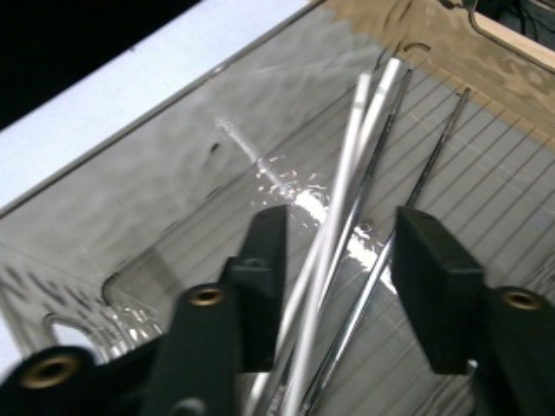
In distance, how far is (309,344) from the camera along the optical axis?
0.584 feet

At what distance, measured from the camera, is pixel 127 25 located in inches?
13.04

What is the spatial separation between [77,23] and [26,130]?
130mm

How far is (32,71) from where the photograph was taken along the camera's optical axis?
1.072ft

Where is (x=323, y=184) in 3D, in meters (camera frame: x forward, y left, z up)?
(0.214, -0.026, 0.013)

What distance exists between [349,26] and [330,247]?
0.12 meters

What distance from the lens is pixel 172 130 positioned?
17.2cm

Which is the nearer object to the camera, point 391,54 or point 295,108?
point 295,108

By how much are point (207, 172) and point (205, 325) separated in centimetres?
15.0

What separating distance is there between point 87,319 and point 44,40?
0.28 metres

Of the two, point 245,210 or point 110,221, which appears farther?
point 245,210

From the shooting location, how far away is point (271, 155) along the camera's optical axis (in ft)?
0.75

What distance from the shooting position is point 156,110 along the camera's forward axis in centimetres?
16.0

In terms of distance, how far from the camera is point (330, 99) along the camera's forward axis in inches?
9.23

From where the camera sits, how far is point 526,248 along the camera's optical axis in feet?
0.60

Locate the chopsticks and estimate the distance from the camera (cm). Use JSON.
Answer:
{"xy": [337, 208], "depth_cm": 20.6}

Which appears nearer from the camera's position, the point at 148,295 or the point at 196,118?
the point at 196,118

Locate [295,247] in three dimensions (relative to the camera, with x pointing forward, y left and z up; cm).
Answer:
(20.0, -1.0, -2.1)
